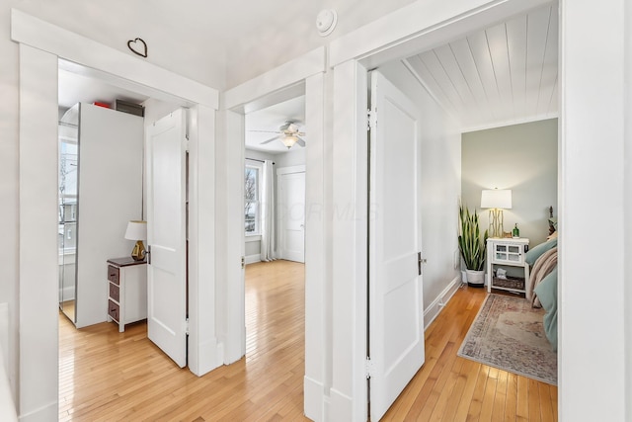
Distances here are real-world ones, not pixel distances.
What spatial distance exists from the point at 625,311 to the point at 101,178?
156 inches

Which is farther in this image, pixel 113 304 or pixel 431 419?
pixel 113 304

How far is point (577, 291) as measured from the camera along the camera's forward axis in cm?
98

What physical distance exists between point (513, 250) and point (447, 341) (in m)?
2.21

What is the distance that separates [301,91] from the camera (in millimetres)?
1843

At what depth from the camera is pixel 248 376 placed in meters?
2.09

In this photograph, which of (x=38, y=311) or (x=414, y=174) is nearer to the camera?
(x=38, y=311)

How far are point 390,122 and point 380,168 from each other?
0.36m

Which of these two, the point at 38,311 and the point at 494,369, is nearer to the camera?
the point at 38,311

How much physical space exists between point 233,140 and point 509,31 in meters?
2.17

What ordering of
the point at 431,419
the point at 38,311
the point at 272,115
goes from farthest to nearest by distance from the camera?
the point at 272,115, the point at 431,419, the point at 38,311

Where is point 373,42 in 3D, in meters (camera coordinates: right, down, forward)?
(0.29, -0.84, 1.42)

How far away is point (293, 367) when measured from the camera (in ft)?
7.27

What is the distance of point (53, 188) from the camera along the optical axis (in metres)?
1.42

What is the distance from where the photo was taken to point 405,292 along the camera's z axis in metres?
1.91

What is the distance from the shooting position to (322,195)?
1.62 metres

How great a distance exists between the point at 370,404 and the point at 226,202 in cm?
164

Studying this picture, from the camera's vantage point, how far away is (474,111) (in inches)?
149

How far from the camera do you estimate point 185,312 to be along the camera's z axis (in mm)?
2137

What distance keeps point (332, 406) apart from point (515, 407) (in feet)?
3.88

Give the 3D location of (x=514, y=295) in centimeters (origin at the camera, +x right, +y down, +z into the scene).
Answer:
(273, 116, 389)

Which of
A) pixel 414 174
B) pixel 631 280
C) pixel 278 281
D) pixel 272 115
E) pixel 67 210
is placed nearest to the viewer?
pixel 631 280

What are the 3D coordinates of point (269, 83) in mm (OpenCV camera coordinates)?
(-311, -844, 1882)
